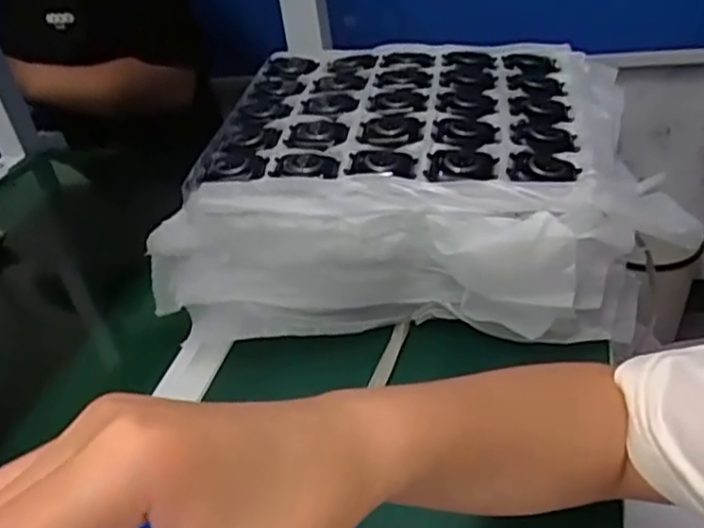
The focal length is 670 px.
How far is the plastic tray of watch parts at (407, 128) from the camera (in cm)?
52.1
